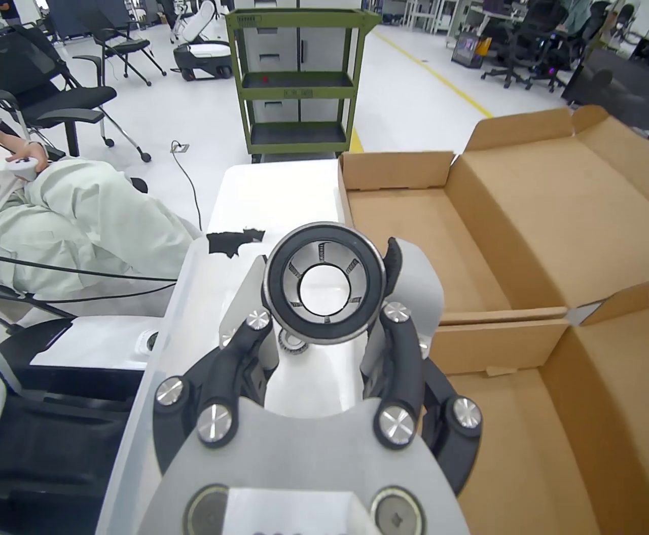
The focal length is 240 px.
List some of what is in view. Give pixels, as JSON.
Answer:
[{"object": "large ring-shaped bearing", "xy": [356, 264]}]

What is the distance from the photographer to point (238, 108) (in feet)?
6.814

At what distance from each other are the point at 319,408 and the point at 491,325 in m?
0.191

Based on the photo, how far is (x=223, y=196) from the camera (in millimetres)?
465

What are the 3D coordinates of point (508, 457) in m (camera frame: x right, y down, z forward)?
(0.185, 0.192, 0.208)

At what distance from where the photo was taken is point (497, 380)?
251mm

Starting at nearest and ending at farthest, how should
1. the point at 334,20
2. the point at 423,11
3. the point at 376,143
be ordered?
1. the point at 334,20
2. the point at 376,143
3. the point at 423,11

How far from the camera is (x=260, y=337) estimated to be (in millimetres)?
83

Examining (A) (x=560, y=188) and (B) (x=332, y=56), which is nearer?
(A) (x=560, y=188)

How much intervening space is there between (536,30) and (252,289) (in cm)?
374.9

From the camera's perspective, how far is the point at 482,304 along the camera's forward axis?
0.305 meters

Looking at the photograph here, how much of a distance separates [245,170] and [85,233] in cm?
38.6

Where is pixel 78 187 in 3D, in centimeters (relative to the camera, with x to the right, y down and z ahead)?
(-47.5, -13.9, 46.0)

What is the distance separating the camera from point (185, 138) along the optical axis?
176.0 centimetres

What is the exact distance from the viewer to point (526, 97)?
90.85 inches

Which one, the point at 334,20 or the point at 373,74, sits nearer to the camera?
the point at 334,20

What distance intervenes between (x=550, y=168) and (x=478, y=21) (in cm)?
382.0

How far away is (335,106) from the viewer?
1.533 metres
